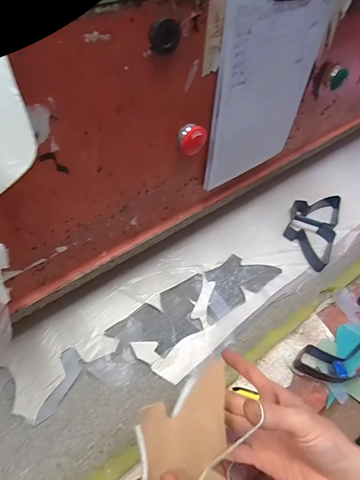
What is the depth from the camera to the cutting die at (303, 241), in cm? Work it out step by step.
Edges: (336, 195), (317, 272)
Real span parallel to the image plane ≈ 17.0 cm
Span in the image = √((336 - 317)² + (272 - 195)²) = 79 px
Focal length ≈ 300 px
Depth = focal length × real span / span in the image = 300 × 17.0 / 79 = 64.6 cm
